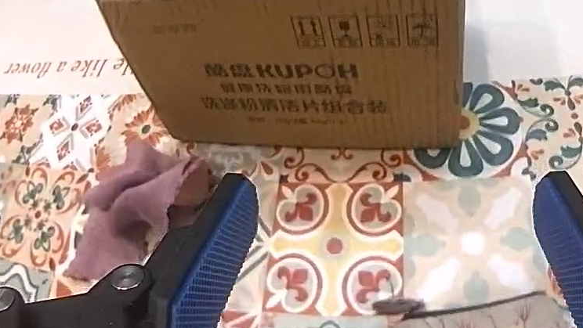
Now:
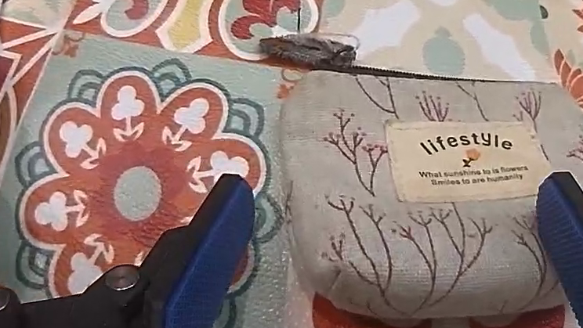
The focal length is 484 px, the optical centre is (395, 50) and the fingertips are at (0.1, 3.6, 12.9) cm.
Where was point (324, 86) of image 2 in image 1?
out of view
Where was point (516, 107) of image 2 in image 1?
[514, 316]
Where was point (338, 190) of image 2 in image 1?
out of view
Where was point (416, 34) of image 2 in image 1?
[459, 279]
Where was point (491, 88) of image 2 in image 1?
[500, 308]
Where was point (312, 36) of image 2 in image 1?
[399, 296]
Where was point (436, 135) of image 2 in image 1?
out of view
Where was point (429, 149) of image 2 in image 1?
out of view
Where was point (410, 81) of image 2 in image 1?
[454, 314]
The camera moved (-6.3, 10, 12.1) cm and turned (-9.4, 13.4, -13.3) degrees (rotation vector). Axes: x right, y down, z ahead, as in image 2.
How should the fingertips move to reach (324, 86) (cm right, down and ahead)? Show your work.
Same point in image 1: out of view, so can't triangulate
Depth by eye: about 14.1 cm
Right of the camera = (x - centre x) * depth / focal length = (324 - 395) * 14.1 / 484 = -2.1 cm
Down from the camera = (y - centre y) * depth / focal length = (86 - 50) * 14.1 / 484 = 1.0 cm
Offset = (right, down, depth) - fingertips = (-2.1, 1.0, 14.1) - (0.1, 3.6, 12.9) = (-2.2, -2.6, 1.2) cm
Between the fingers? no
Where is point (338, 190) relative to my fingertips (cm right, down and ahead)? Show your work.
Same point in image 1: out of view, so can't triangulate
Depth by eye: about 11.4 cm
Right of the camera = (x - centre x) * depth / focal length = (338 - 395) * 11.4 / 484 = -1.3 cm
Down from the camera = (y - centre y) * depth / focal length = (190 - 50) * 11.4 / 484 = 3.3 cm
Offset = (right, down, depth) - fingertips = (-1.3, 3.3, 11.4) - (0.1, 3.6, 12.9) = (-1.4, -0.3, -1.5) cm
Between the fingers? yes
